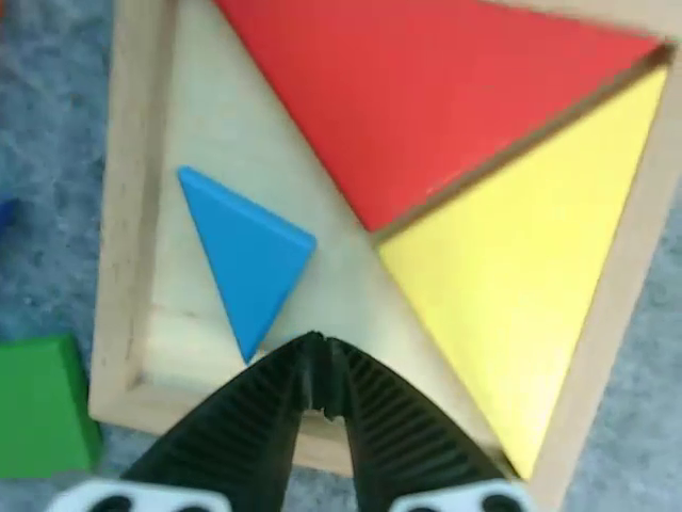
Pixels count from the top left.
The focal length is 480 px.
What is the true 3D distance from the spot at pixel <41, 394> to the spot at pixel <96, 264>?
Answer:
35 mm
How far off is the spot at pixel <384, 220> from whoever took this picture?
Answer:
102 mm
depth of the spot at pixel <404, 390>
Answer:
100 mm
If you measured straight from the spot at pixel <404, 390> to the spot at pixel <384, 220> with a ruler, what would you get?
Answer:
36 mm
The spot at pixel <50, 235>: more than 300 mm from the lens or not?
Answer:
no
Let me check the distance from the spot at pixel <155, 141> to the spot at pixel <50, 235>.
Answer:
40 mm
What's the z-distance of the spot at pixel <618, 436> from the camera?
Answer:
122 mm
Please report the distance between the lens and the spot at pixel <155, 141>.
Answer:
105 mm
